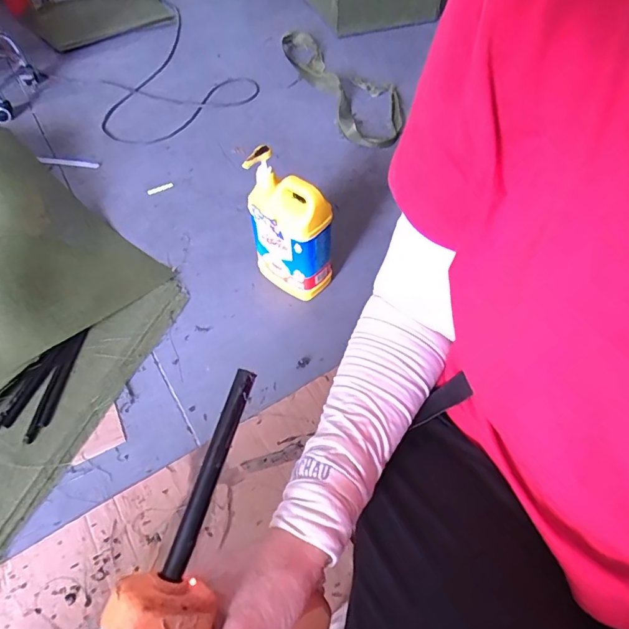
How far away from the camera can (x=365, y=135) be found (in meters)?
1.280

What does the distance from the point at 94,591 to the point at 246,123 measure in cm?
115.4

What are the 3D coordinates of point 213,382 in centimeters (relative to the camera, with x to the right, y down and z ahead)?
(-18.0, 12.0, 83.1)

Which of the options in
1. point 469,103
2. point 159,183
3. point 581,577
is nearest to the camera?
point 469,103

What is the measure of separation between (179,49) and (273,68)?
400 millimetres

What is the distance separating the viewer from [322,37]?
160.1 cm

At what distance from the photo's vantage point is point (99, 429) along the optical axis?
77.7 cm

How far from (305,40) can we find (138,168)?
2.627 feet

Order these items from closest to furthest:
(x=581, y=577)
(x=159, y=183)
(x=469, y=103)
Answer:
(x=469, y=103), (x=581, y=577), (x=159, y=183)

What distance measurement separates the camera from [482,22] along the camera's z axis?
22.2cm

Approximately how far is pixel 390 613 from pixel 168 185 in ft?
3.634

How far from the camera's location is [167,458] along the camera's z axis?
747 millimetres

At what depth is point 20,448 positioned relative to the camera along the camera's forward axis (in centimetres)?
74.6

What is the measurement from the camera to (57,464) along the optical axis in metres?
0.737

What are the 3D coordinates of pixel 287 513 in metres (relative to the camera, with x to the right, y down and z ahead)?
(-0.017, 0.125, 0.294)

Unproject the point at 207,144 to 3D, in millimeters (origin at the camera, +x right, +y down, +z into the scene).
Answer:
(-293, -464, 1272)

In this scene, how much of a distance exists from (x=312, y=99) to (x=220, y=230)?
0.567m

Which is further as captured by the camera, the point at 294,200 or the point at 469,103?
the point at 294,200

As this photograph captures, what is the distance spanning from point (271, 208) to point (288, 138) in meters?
0.522

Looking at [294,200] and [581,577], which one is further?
[294,200]

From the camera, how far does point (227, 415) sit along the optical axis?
25.5 cm

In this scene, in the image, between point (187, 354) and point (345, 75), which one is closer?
point (187, 354)

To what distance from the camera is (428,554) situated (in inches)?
11.81
